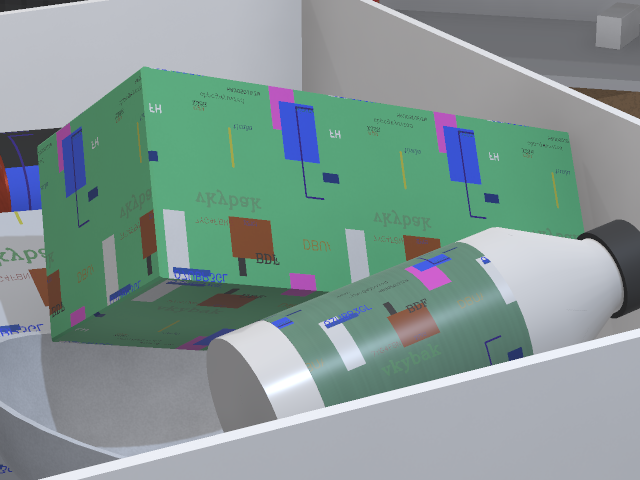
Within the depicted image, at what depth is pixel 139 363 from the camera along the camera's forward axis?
0.677m

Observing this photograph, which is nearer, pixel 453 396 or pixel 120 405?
pixel 453 396

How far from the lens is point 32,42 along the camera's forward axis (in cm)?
83.3

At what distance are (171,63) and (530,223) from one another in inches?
9.42

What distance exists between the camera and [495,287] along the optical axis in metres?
0.591

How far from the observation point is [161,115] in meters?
0.611

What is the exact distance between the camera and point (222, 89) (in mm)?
628

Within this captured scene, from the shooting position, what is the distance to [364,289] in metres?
0.591

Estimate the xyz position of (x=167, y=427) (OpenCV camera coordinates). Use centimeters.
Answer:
(-5.3, 6.5, 67.1)

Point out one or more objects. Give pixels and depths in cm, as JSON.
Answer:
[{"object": "box", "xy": [267, 201], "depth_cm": 62.5}]

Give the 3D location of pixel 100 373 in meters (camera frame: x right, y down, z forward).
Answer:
(-0.076, 0.046, 0.669)

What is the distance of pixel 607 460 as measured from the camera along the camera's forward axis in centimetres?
52.4

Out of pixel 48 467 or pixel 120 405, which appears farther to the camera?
pixel 120 405

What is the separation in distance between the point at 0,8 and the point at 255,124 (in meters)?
3.938

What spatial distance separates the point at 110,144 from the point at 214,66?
26.1cm

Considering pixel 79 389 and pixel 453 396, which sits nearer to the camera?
pixel 453 396

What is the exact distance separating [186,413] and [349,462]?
20.1 cm

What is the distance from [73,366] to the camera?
0.663m
